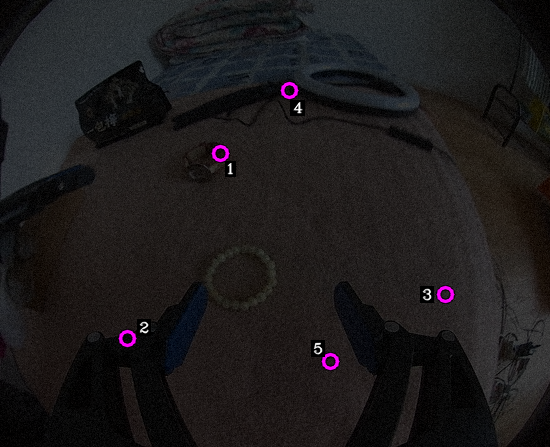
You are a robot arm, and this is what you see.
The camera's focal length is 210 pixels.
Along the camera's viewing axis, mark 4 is 324 mm out.
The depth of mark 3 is 134 mm.
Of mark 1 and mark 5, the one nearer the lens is mark 5.
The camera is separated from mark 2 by 65 mm.
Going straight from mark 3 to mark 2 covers 228 mm.
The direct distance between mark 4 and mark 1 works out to 205 mm.
